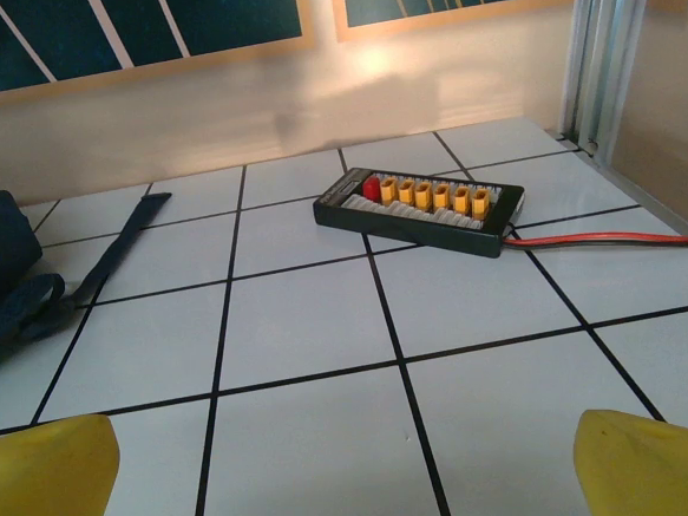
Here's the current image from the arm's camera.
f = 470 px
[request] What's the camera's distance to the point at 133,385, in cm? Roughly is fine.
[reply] ~26 cm
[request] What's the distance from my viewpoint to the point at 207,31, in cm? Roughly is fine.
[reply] ~42 cm
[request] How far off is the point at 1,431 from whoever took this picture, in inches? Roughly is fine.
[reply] ~9 in
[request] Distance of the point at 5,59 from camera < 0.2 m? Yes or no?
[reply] No
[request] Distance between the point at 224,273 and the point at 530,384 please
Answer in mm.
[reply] ~212 mm
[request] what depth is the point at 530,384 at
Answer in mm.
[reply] ~223 mm
